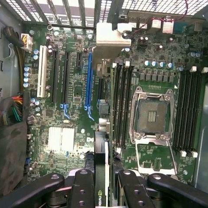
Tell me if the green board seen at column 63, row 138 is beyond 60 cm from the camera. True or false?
False.
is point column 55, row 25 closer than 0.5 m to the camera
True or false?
True.
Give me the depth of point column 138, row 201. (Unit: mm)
76 mm.
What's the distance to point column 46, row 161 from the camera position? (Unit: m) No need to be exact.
0.30 m.
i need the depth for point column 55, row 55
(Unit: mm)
285 mm.
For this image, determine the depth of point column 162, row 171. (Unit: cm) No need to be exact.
27 cm.
